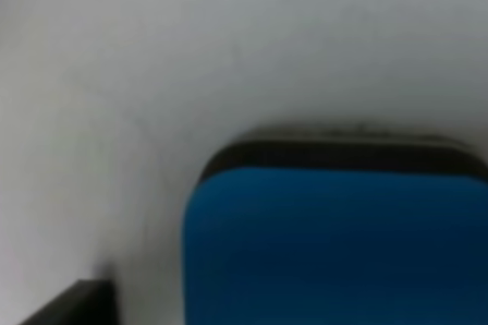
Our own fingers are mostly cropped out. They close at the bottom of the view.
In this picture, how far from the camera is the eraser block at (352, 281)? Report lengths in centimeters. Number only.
10.0
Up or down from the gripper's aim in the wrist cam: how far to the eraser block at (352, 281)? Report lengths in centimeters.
up 1.7
